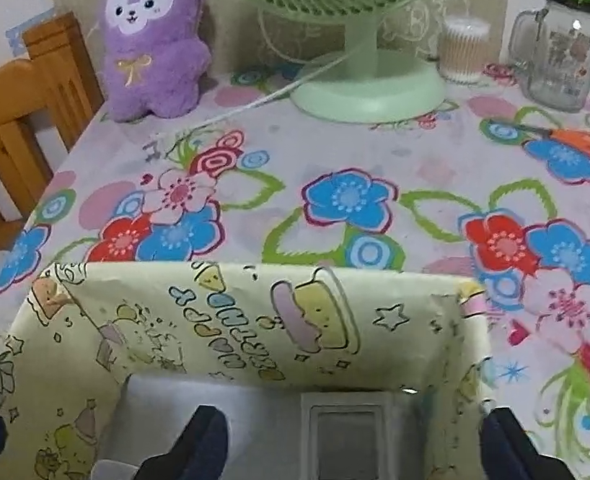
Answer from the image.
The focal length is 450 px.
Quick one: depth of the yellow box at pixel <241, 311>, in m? About 0.18m from the camera.
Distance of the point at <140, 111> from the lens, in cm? That's 50cm.
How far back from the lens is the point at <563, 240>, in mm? I'd estimate 293mm.
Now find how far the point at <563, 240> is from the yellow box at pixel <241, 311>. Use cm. Somewhere around 25cm.
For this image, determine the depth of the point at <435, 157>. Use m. Roughly 0.38m.
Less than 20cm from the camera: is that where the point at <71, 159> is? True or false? false
